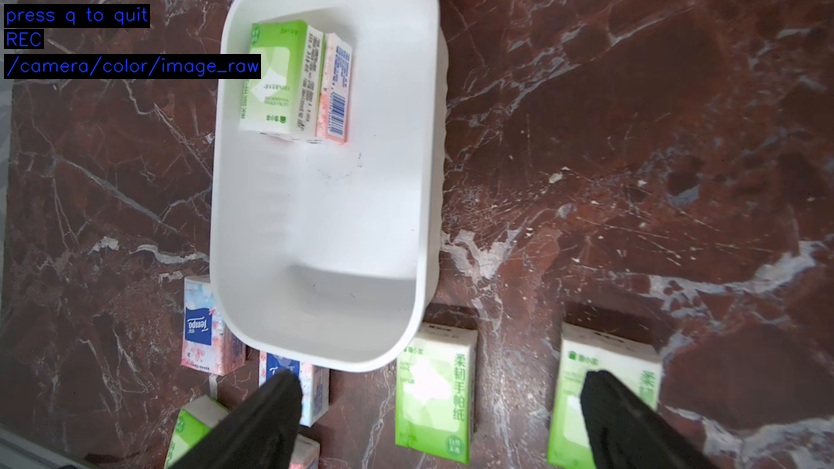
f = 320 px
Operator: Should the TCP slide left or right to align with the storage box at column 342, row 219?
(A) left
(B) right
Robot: (A) left
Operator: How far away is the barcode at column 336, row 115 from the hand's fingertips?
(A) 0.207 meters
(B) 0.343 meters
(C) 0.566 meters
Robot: (A) 0.207 meters
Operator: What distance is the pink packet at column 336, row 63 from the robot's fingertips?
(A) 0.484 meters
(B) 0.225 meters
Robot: (B) 0.225 meters
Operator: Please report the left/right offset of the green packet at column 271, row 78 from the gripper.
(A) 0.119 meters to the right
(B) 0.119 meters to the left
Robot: (B) 0.119 meters to the left
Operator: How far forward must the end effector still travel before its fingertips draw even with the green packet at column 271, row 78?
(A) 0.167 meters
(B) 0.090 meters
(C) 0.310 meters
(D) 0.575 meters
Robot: (A) 0.167 meters
